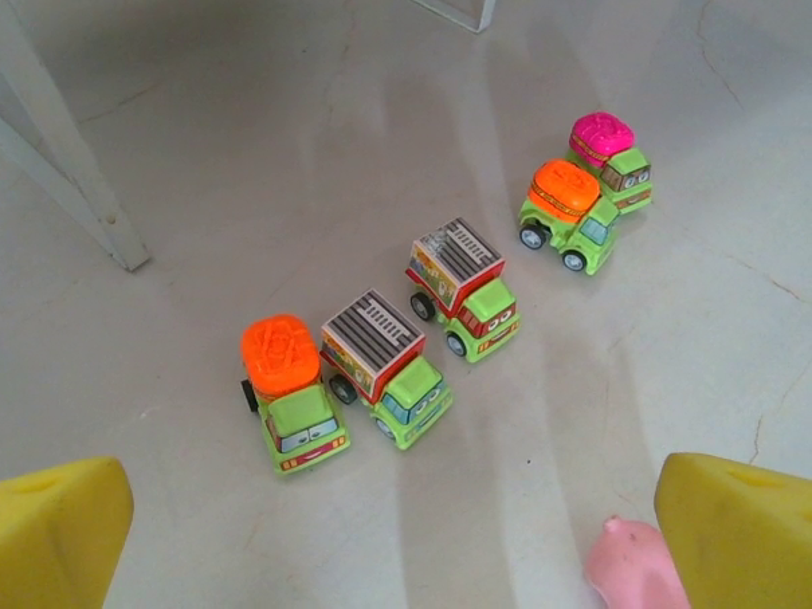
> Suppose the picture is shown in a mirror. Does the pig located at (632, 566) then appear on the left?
yes
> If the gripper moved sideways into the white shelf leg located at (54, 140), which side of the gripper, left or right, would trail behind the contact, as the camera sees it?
right
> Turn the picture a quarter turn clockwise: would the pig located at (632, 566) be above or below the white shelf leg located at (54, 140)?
below
